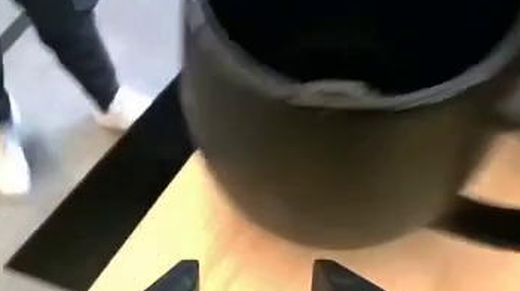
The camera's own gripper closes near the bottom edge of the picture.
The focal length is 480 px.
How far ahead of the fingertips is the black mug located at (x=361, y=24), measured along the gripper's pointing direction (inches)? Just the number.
2.7
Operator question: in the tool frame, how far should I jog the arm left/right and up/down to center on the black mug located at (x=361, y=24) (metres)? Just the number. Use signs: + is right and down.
(0.039, -0.054)
